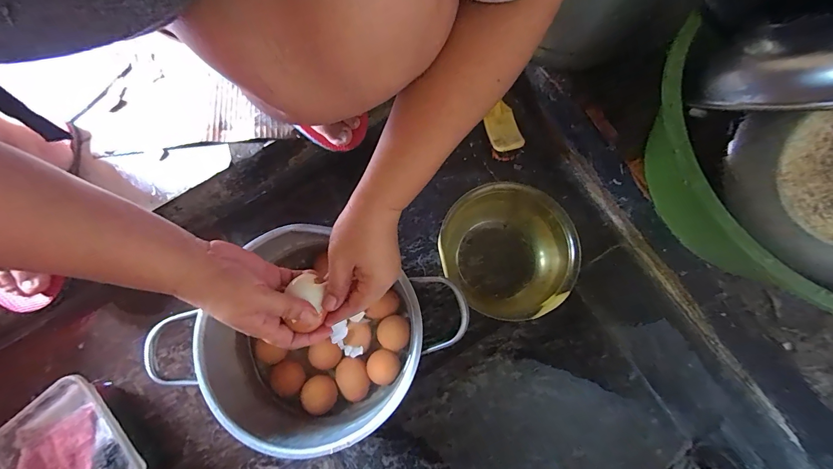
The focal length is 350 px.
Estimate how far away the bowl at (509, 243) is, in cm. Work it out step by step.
Opposite edges: (438, 251), (581, 251)
Physical span ≈ 19.5 cm
Apparent span = 581 - 438 = 143 px
Depth = focal length · physical span / apparent span = 350 · 19.5 / 143 = 47.7 cm
